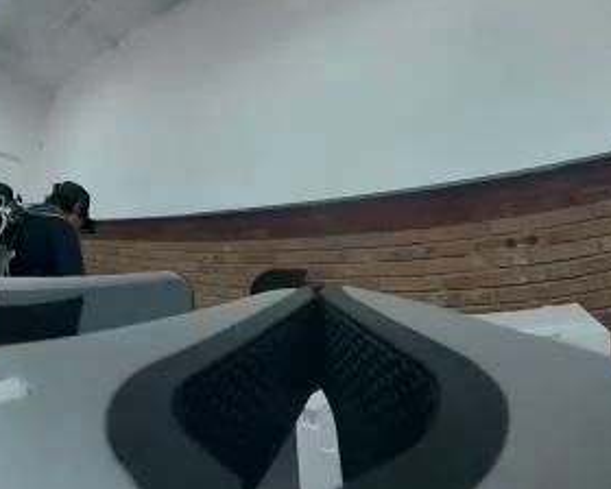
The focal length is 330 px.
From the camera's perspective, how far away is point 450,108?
3.375 ft

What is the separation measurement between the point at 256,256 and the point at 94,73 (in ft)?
9.345

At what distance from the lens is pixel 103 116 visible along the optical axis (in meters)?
2.495

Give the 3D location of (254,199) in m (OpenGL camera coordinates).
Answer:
(-0.237, 0.198, -1.512)

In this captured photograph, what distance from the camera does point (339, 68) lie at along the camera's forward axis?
1269mm

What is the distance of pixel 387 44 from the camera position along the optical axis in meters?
1.145

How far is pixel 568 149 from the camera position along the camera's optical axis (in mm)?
835

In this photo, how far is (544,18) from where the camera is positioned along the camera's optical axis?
31.85 inches

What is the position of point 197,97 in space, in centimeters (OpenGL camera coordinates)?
(-66.4, 84.2, -177.9)

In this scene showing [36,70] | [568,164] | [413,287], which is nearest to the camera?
[568,164]

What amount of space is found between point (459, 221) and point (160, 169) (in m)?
1.707

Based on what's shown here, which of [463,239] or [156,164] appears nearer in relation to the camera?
[463,239]

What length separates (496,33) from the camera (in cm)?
91.1

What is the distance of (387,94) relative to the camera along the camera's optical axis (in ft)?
3.790

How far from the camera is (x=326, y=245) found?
1.463m

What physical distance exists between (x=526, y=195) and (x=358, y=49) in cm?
90.1

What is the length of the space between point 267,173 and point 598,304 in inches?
54.50

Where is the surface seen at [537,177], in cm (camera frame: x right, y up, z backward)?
(81.5, 18.3, -99.7)

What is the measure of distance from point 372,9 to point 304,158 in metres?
0.745

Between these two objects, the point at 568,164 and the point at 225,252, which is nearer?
the point at 568,164

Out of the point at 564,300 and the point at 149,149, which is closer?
the point at 564,300

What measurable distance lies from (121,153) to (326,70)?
176.7cm

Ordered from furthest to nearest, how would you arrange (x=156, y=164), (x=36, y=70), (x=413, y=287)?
1. (x=36, y=70)
2. (x=156, y=164)
3. (x=413, y=287)
